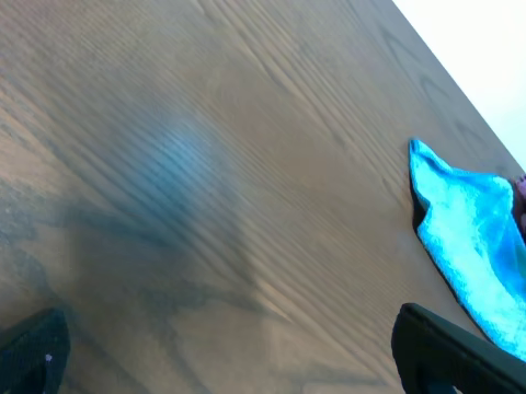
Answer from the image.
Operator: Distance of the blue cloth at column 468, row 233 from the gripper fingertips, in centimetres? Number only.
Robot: 43.8
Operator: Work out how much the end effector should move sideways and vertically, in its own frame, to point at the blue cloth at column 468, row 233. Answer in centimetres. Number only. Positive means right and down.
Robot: [29.1, 15.2]
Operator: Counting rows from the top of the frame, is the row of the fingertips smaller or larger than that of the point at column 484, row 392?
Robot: smaller
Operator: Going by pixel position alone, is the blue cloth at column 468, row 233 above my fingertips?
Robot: yes
